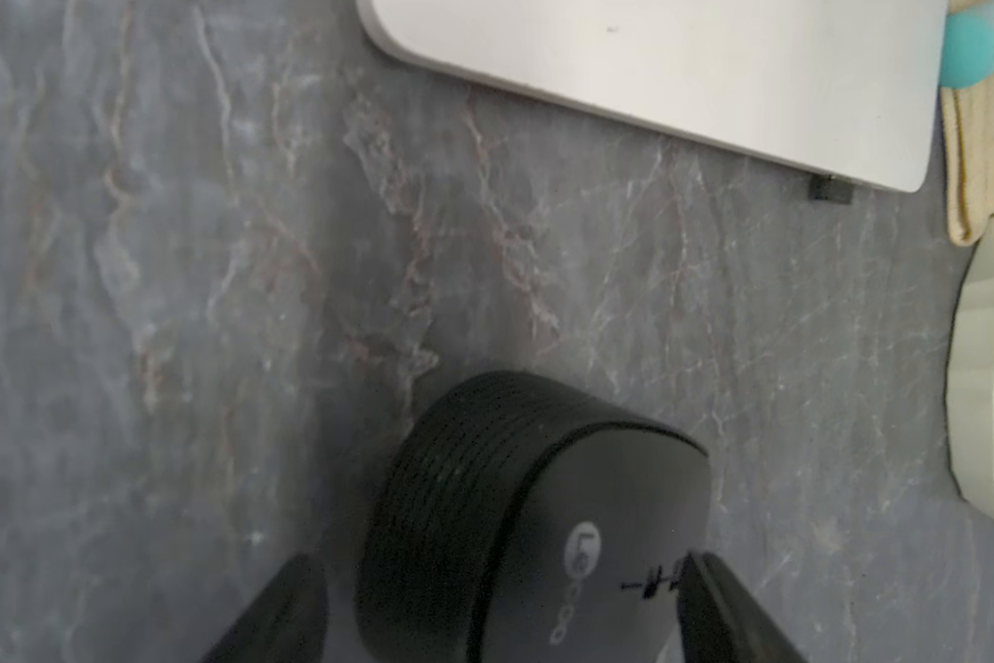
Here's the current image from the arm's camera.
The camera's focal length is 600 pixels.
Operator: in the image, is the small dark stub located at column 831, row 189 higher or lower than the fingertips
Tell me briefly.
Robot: The small dark stub located at column 831, row 189 is higher in the image.
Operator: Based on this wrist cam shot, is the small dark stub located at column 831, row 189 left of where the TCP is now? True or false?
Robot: false
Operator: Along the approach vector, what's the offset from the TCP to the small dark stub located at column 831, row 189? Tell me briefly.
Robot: About 4.8 inches along the axis.
